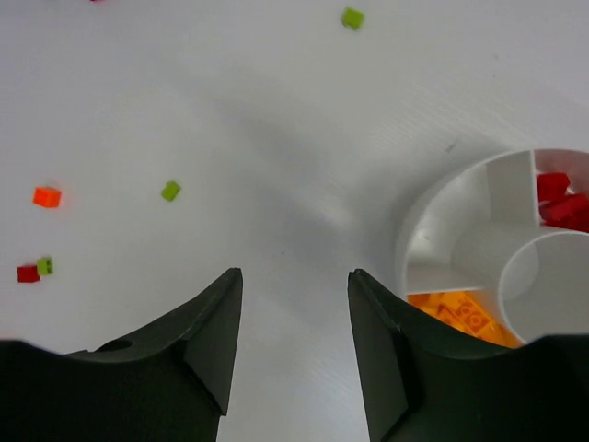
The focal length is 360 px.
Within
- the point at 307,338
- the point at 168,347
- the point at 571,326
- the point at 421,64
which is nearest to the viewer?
the point at 168,347

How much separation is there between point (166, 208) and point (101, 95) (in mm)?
121

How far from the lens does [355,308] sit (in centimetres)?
12.9

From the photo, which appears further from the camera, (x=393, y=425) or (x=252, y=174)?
(x=252, y=174)

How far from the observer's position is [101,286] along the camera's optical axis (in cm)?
34.2

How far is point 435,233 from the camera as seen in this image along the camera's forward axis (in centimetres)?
26.9

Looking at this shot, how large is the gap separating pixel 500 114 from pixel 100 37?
13.78 inches

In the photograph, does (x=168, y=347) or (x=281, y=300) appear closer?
(x=168, y=347)

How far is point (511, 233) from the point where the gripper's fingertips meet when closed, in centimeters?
12.7

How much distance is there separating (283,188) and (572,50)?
0.241 m

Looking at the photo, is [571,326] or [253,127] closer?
[571,326]

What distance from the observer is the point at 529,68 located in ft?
0.889

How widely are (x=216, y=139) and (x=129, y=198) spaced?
0.100 m

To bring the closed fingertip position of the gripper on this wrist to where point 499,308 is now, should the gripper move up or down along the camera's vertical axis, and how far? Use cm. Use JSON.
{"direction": "down", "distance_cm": 1.9}

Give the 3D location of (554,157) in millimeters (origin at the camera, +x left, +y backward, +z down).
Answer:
(-145, -206, -39)

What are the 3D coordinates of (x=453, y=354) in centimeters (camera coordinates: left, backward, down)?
(-2.7, -6.3, 2.3)

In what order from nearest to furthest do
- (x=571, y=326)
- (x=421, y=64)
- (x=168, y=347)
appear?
(x=168, y=347) → (x=571, y=326) → (x=421, y=64)

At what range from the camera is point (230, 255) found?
319mm

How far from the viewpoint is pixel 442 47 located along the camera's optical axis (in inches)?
11.03

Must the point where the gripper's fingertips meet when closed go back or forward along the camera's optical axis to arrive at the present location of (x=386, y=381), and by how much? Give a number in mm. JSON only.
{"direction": "back", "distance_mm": 62}

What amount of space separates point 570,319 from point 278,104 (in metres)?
0.248

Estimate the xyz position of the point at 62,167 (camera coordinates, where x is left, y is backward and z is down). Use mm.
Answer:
(227, -341, -55)

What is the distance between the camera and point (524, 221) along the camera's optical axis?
20.2 cm

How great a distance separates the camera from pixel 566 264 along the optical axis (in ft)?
0.606

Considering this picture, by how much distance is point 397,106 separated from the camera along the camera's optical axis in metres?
0.288

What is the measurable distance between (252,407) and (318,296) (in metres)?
0.121

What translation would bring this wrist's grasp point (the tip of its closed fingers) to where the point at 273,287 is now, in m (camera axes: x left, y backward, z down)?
(0.021, -0.166, 0.033)
